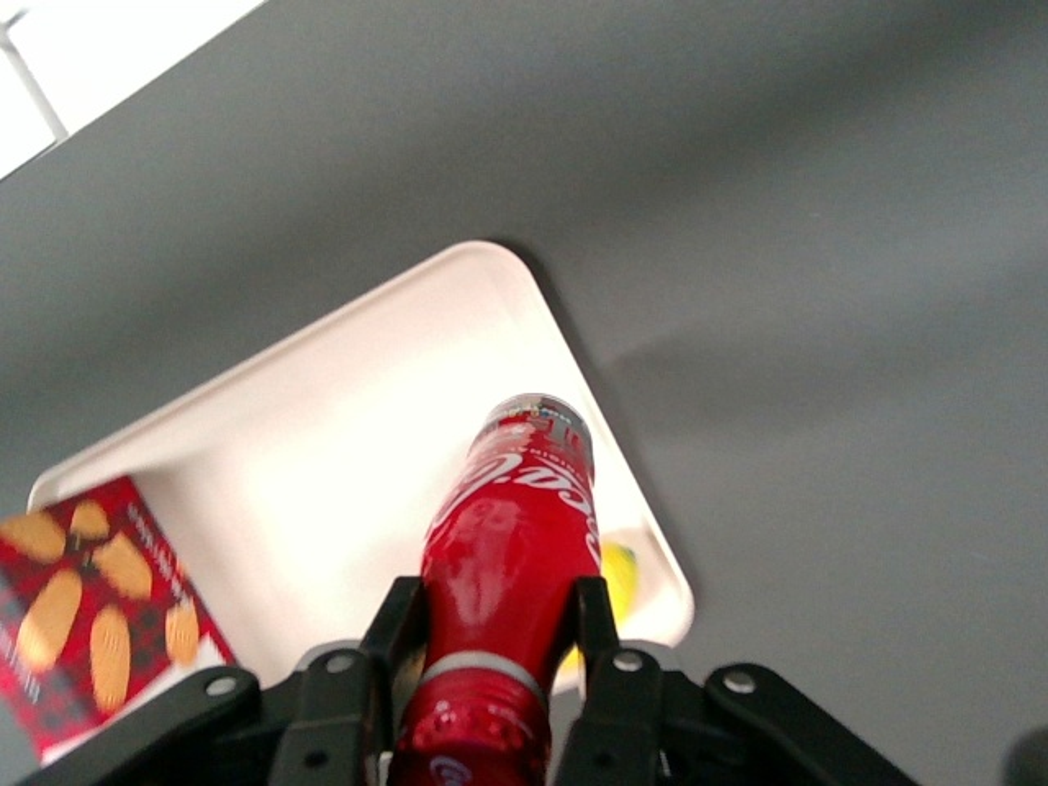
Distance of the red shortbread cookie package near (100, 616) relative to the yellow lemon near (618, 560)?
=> About 11.1 inches
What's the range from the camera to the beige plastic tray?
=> About 15.0 inches
